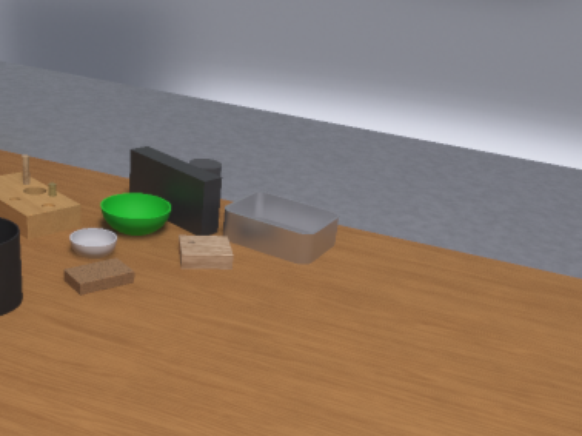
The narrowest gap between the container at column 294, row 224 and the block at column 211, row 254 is 0.03 metres.
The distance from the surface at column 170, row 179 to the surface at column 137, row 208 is 0.07 metres.
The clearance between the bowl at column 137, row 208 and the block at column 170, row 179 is 0.01 metres.
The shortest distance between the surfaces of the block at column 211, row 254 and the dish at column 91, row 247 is 0.09 metres.
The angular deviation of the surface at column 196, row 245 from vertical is 90 degrees.
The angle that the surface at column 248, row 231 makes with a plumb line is 0 degrees.
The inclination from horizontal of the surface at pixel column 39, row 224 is 90 degrees.
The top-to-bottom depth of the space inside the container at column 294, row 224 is 0.04 metres.
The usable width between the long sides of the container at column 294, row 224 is 0.11 metres.
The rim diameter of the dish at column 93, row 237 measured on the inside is 0.06 metres.
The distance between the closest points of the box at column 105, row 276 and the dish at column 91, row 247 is 0.03 metres.
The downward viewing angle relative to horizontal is 21 degrees.
